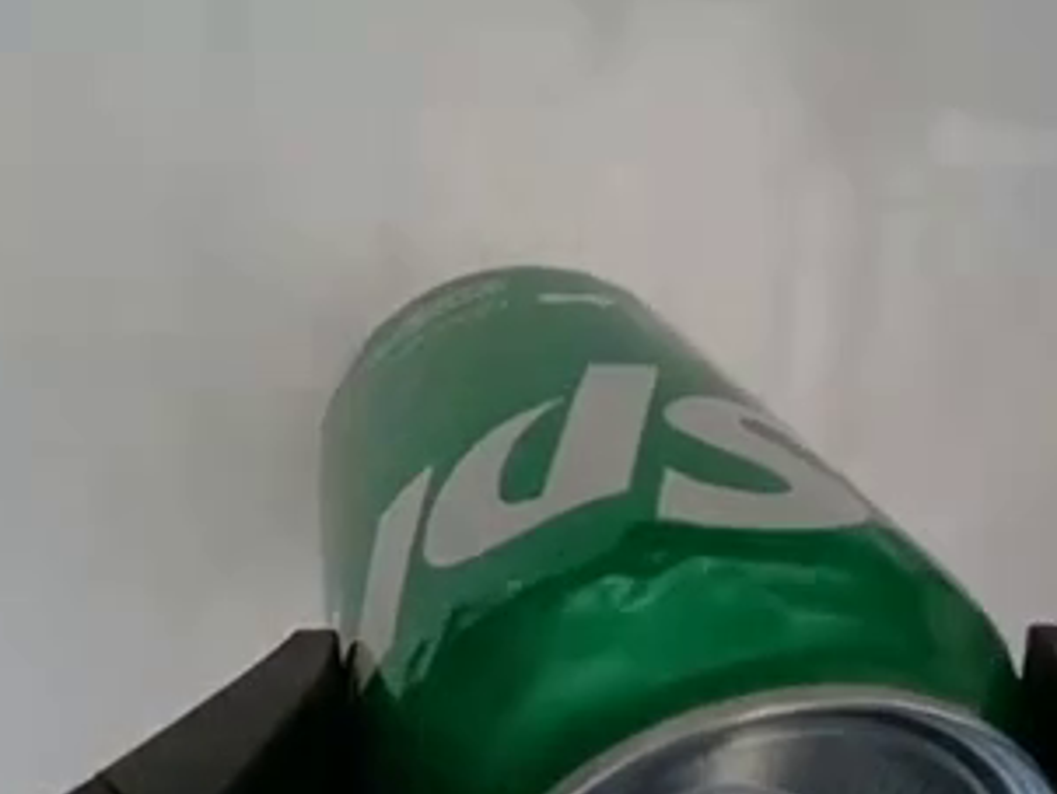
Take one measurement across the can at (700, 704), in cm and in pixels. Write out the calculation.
True size ≈ 5.0 cm
Endpoints: (365, 724), (1011, 687)
Size in pixels = √((1011 - 365)² + (724 - 687)²) = 647 px
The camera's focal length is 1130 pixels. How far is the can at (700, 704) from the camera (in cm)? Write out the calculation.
Depth = focal length · true size / size in pixels = 1130 · 5.0 / 647 = 8.7 cm
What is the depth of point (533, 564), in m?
0.084
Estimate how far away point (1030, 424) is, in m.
0.242
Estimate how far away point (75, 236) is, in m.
0.211
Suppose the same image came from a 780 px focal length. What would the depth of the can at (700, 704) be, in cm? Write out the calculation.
Depth = focal length · true size / size in pixels = 780 · 5.0 / 647 = 6.0 cm
